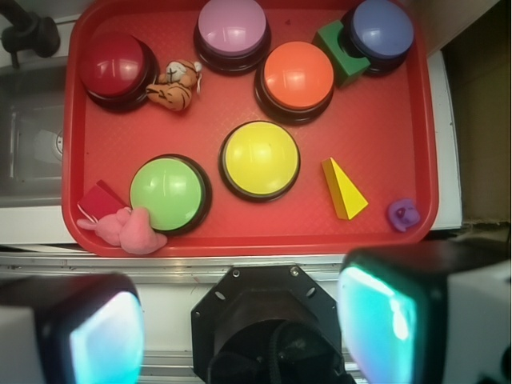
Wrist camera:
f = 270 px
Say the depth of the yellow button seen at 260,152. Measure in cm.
25.5 centimetres
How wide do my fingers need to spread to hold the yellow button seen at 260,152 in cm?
7.6 centimetres
